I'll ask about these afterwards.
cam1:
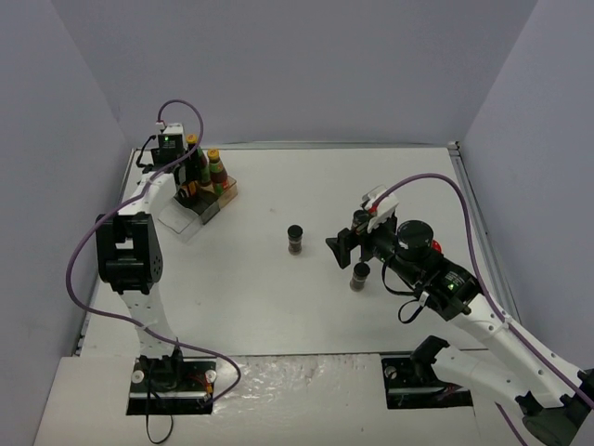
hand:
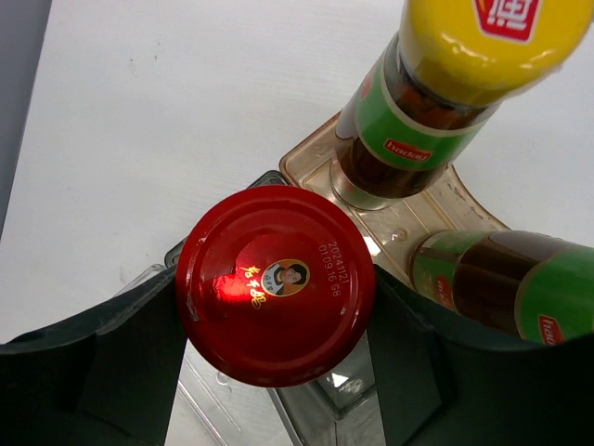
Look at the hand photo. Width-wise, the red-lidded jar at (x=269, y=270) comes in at 6.4 cm.
